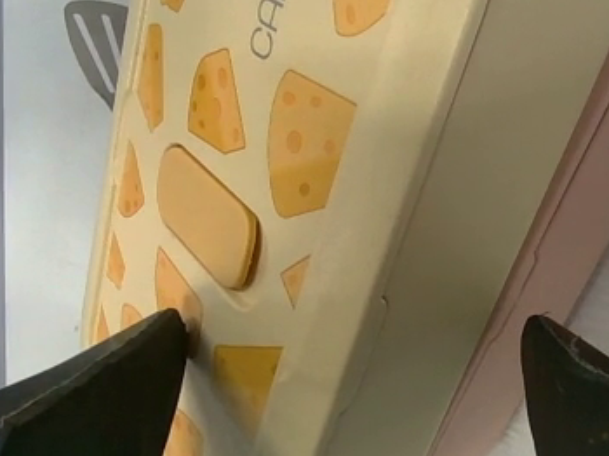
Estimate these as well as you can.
[request] Would pixel x=432, y=338 be farther from the viewpoint than pixel x=491, y=91?
[A] No [B] Yes
[reply] [B]
[request] Give me the depth of pixel x=37, y=221.
[A] 53.0 centimetres [B] 25.3 centimetres
[reply] [A]
[request] Going by depth from the camera, is pixel x=249, y=84 the nearer one relative to pixel x=488, y=14?
[A] Yes [B] No
[reply] [B]
[request] Which would the camera see as farther away: pixel x=296, y=98 or pixel x=171, y=446?
[A] pixel x=171, y=446 [B] pixel x=296, y=98
[reply] [A]
